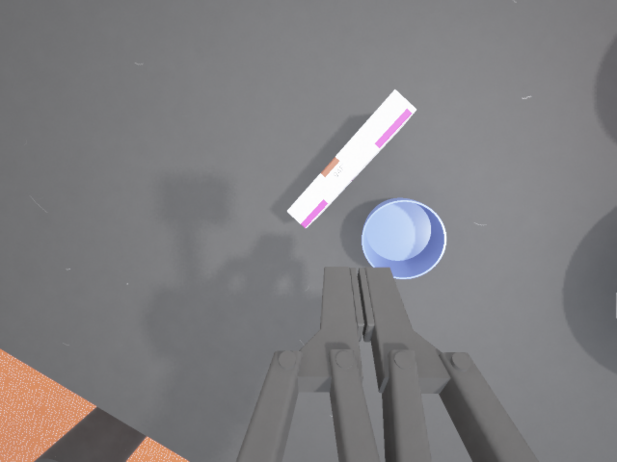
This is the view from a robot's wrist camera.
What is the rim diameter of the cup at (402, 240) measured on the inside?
2.1 inches
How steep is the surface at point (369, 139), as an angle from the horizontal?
0°
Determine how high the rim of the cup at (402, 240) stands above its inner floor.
1.4 inches
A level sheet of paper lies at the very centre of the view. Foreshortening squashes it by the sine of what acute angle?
74°
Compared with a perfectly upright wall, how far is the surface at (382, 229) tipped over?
90°
